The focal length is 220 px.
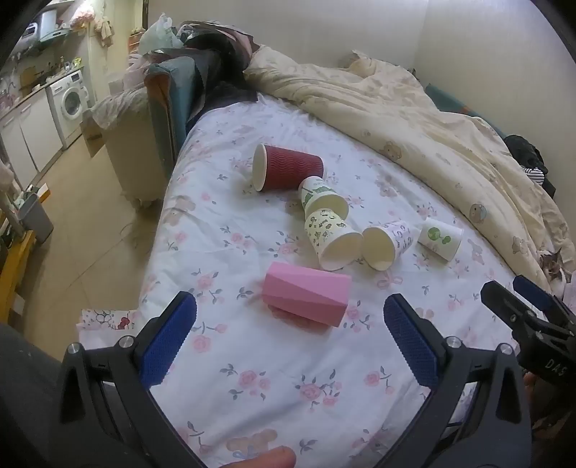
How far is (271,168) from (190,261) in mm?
193

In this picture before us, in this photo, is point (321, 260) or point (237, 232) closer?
point (321, 260)

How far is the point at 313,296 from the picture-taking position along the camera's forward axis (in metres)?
0.228

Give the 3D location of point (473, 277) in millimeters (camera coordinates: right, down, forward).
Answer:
(368, 92, 321)

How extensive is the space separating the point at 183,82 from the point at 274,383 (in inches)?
23.61

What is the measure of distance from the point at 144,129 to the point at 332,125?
0.624 m

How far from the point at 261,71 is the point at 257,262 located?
0.920 metres

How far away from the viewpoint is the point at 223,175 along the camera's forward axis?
402 mm

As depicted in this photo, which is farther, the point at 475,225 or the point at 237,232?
the point at 475,225

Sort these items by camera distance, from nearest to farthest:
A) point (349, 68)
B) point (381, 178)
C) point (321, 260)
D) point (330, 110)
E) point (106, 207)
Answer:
1. point (321, 260)
2. point (381, 178)
3. point (330, 110)
4. point (106, 207)
5. point (349, 68)

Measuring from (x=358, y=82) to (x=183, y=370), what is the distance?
4.221ft

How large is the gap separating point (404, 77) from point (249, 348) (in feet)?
4.909

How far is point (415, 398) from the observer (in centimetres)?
18.2

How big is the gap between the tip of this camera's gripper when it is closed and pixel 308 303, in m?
0.110

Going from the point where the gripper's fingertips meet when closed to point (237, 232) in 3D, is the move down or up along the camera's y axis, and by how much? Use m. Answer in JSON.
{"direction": "up", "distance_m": 0.032}

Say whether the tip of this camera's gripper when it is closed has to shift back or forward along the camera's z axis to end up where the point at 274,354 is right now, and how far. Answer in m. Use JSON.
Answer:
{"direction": "forward", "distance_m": 0.088}

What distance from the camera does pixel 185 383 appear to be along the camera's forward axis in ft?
0.543

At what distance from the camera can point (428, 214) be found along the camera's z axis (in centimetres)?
41.9

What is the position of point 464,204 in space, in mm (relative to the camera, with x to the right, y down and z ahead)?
(425, -65, 412)

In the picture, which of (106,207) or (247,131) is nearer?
(247,131)

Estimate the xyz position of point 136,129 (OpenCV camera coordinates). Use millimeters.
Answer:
(-518, -346, 563)

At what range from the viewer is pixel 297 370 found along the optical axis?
209 millimetres

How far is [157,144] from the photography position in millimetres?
467

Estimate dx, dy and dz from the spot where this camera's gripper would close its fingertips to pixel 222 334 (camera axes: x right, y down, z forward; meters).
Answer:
(-0.074, 0.081, 0.090)

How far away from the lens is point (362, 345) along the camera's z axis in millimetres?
242

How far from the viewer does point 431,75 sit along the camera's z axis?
3.528 ft

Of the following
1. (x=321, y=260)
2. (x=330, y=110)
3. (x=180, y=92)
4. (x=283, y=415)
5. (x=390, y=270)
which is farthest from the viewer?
(x=330, y=110)
